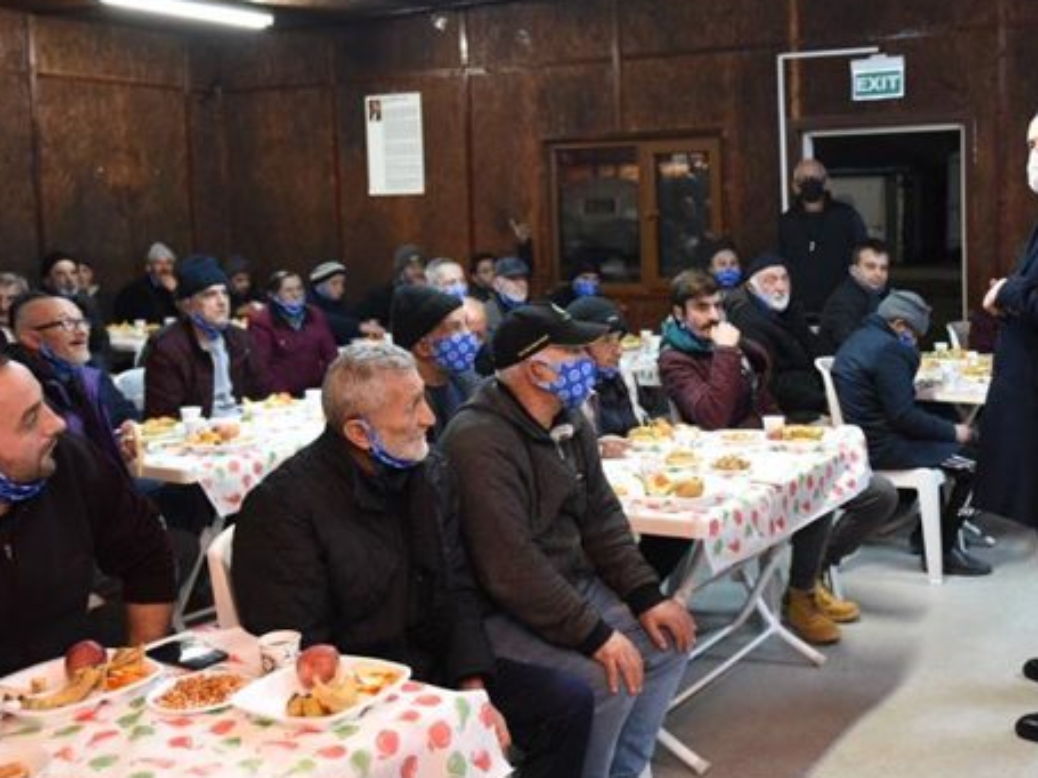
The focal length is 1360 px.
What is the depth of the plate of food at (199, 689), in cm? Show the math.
Edges: (149, 698), (247, 684)
True span ≈ 16.7 cm
Apparent span = √((247 - 149)² + (698 - 684)²) = 99 px
Depth = focal length · true span / apparent span = 1360 · 16.7 / 99 = 229.4 cm
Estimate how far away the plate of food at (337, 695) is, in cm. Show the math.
Edges: (231, 707), (410, 669)
True span ≈ 30.4 cm
Apparent span = √((410 - 231)² + (707 - 669)²) = 183 px
Depth = focal length · true span / apparent span = 1360 · 30.4 / 183 = 225.9 cm
